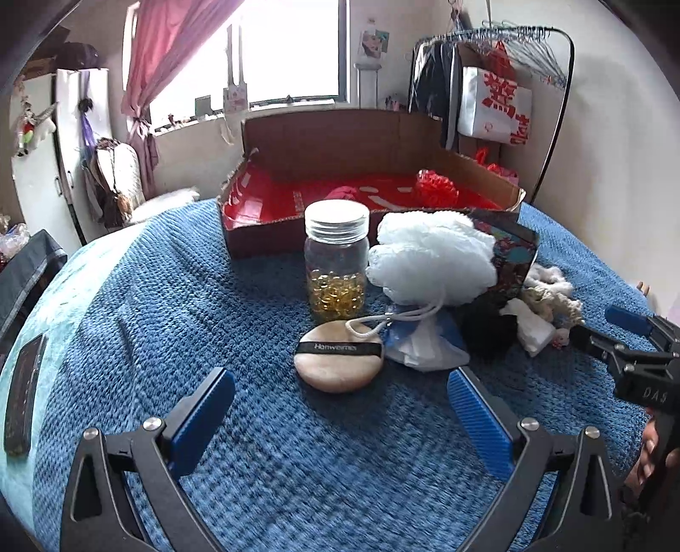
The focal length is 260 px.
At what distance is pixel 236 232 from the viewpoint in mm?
222

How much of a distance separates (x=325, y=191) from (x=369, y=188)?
76 millimetres

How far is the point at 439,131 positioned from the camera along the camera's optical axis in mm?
397

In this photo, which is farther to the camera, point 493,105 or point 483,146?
point 483,146

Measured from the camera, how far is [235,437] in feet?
0.388

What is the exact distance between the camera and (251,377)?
0.151 m

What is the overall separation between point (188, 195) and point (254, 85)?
0.928 m

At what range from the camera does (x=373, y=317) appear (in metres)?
0.173

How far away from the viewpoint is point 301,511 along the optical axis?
0.299ft

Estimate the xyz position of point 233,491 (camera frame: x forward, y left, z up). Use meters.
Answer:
(0.095, 0.054, -0.099)

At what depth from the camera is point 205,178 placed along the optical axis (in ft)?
5.234

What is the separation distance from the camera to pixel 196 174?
1562 millimetres

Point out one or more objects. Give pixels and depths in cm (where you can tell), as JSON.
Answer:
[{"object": "tan powder puff", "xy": [338, 359], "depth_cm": 15.0}, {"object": "blue blanket", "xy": [179, 297], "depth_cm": 20.8}, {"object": "white folded cloth", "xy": [531, 327], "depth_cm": 15.6}, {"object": "phone", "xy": [24, 395]}, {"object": "clothes rack", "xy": [571, 58]}, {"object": "white mesh bath sponge", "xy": [434, 259]}]

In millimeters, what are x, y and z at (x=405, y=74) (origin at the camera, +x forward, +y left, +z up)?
(1309, -455, 1556)

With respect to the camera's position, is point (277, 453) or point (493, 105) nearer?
point (277, 453)

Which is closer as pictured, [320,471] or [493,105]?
[320,471]

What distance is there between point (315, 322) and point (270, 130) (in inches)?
14.50

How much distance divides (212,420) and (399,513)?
0.095 metres
